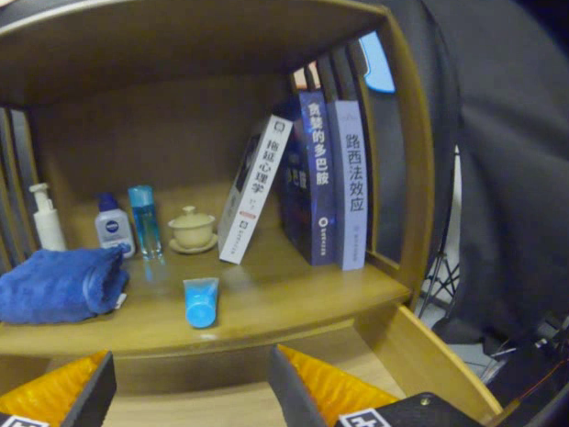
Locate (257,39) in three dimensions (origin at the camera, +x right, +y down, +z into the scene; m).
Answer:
(-0.014, -0.276, 0.350)

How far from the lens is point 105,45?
0.26m

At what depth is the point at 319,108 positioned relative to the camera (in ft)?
1.24

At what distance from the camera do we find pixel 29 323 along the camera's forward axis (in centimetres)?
23.5

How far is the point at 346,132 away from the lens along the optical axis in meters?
0.36

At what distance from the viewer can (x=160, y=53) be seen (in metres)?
0.34

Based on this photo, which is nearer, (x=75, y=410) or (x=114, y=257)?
(x=75, y=410)

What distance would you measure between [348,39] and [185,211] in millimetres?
418

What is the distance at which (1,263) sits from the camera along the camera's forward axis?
10.61 inches

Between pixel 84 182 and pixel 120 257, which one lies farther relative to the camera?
pixel 84 182

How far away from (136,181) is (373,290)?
464 millimetres

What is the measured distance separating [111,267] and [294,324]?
0.24 metres

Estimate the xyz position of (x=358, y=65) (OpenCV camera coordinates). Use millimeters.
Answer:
(117, -228, 358)

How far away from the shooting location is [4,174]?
0.31 meters

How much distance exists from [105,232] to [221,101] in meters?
0.36

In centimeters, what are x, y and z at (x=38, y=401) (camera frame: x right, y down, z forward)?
(-8.1, 7.8, 5.8)

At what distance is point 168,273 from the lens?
40.9 cm

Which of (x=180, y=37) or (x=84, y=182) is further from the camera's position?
(x=84, y=182)

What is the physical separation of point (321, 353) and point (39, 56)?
584 mm

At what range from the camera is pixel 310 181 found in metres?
0.40

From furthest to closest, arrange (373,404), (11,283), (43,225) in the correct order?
(43,225) > (11,283) > (373,404)

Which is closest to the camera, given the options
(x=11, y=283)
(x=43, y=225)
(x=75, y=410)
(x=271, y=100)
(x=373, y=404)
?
(x=75, y=410)

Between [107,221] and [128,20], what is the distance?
0.38m
